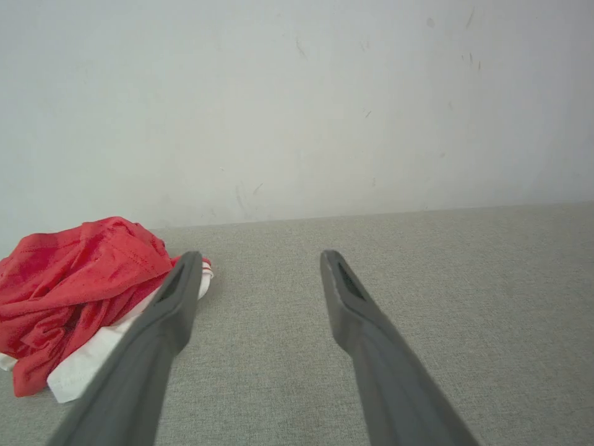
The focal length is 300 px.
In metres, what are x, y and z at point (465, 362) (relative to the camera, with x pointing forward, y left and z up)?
(0.248, -0.130, -0.108)

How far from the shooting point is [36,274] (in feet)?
0.881

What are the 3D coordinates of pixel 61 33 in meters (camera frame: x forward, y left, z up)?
(0.412, 0.352, 0.285)

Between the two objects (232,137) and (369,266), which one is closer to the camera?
(369,266)

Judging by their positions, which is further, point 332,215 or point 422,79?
point 332,215

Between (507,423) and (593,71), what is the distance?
2.121 ft

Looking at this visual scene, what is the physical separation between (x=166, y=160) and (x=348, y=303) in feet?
1.762

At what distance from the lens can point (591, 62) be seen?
1.756 ft

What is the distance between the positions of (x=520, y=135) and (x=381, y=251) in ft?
1.416

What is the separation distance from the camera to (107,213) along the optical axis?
57.8cm

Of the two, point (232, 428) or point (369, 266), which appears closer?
point (232, 428)

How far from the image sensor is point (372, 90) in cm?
51.7

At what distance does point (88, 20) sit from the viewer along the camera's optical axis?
40.9 cm

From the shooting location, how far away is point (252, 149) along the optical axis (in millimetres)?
547

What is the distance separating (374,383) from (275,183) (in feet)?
1.763

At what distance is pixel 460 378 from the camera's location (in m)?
0.238

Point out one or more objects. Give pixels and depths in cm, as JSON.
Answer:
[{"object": "garment", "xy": [70, 291], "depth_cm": 23.9}]

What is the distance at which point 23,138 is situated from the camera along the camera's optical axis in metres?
0.482
